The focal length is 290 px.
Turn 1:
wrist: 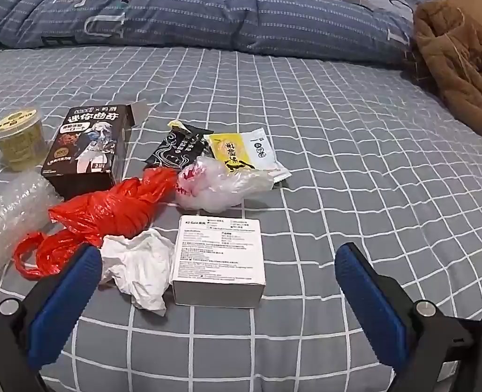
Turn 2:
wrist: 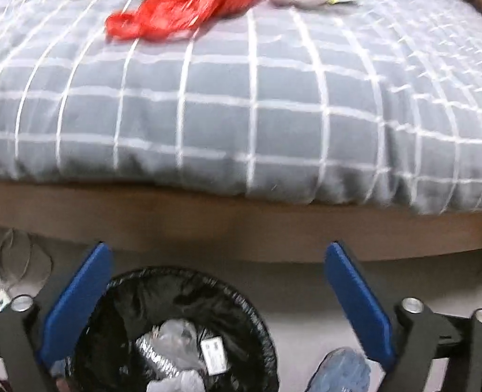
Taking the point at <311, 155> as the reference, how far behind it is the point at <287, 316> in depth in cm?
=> 40
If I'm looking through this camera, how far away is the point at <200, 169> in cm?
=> 20
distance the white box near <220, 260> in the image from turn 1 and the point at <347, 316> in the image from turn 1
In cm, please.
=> 14
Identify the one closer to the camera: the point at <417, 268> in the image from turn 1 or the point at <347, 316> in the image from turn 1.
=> point at <347, 316> in the image from turn 1
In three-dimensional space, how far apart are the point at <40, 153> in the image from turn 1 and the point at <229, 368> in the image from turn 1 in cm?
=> 36
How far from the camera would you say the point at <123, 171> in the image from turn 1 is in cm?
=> 35
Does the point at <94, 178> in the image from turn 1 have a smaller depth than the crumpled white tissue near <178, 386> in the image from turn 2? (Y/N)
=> Y
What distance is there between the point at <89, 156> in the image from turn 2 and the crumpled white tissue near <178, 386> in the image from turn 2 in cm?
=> 47
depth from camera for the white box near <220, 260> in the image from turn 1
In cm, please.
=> 22
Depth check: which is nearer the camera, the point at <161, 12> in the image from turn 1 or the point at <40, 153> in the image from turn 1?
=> point at <40, 153> in the image from turn 1
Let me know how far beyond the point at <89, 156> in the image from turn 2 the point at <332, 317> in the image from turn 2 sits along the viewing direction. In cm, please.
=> 41
